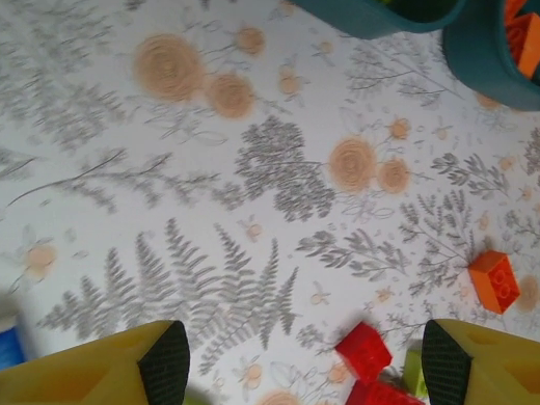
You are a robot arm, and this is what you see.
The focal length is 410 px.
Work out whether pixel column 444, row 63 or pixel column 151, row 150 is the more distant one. pixel column 444, row 63
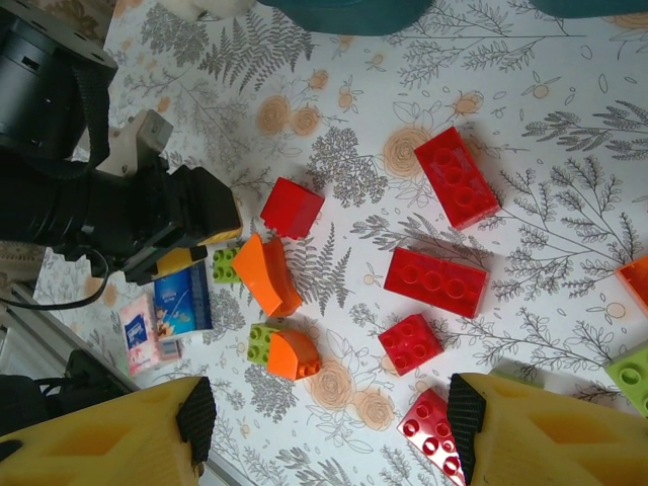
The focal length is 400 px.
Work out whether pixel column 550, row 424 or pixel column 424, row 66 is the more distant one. pixel column 424, row 66
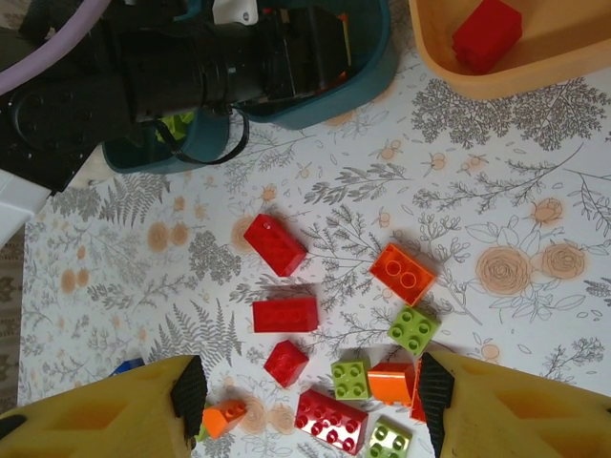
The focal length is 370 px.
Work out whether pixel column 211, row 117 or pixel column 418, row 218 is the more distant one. pixel column 211, row 117
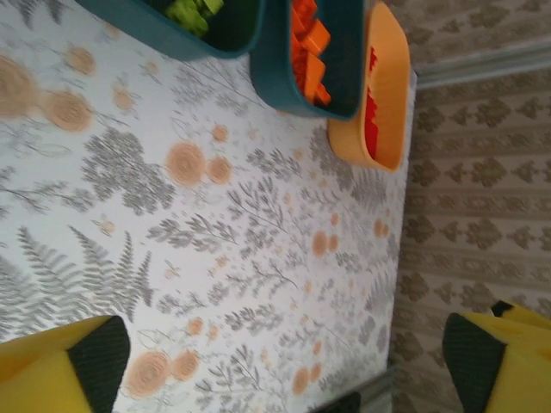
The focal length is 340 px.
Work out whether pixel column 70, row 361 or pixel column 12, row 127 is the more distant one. pixel column 12, row 127
